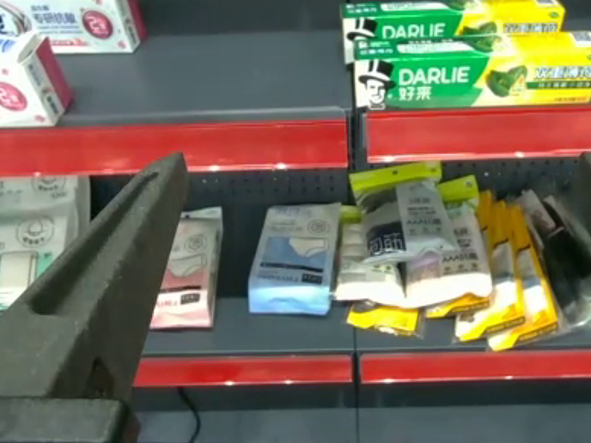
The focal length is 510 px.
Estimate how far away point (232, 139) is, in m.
0.41
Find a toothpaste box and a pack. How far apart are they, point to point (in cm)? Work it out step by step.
Toothpaste box: at (78, 9), depth ≈ 46.4 cm
Pack: at (291, 273), depth ≈ 75.1 cm
Gap across the image ≈ 33.5 cm
Depth gap = 75.1 - 46.4 = 28.7 cm
Total distance = √(gap across the image² + depth gap²) = √(33.5² + 28.7²) = 44.1 cm
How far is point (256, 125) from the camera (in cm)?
40.6
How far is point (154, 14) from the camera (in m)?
0.56
